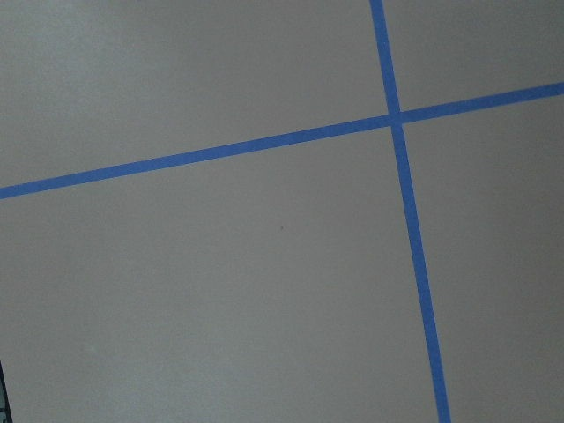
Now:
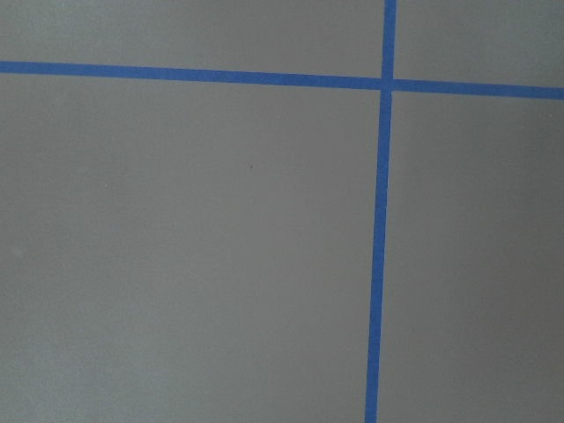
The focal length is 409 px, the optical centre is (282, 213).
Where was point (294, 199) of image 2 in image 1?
[329, 249]
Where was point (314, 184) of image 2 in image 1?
[345, 231]
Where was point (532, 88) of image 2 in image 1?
[546, 87]
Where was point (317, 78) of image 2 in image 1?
[326, 129]
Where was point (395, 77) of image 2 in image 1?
[402, 109]
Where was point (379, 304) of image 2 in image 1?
[433, 332]
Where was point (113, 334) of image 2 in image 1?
[190, 405]
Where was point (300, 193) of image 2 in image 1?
[334, 242]
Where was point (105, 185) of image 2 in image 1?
[153, 272]
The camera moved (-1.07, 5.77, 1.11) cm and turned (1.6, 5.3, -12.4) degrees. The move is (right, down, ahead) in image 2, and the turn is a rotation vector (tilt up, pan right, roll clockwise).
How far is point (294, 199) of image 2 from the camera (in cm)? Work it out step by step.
Same point in image 1: (329, 249)
Lens distortion: small
Corrected for the turn = (329, 249) rotated by (-1.6, -5.3, 12.4) degrees = (281, 265)
Disparity in y = 265 - 199 = 66 px
Pixels from centre = 265 - 213 = 52 px
Depth = (focal length * move down - pixels from centre * move ahead) / disparity = (409 * 5.77 - 52 * 1.11) / 66 = (2359.93 - 57.72) / 66 = 2302.21 / 66 = 34.9 cm
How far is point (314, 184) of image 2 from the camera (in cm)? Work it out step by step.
Same point in image 1: (345, 231)
Lens distortion: small
Corrected for the turn = (345, 231) rotated by (-1.6, -5.3, 12.4) degrees = (301, 251)
Disparity in y = 251 - 184 = 67 px
Pixels from centre = 251 - 213 = 38 px
Depth = (focal length * move down - pixels from centre * move ahead) / disparity = (409 * 5.77 - 38 * 1.11) / 67 = (2359.93 - 42.18) / 67 = 2317.75 / 67 = 34.6 cm
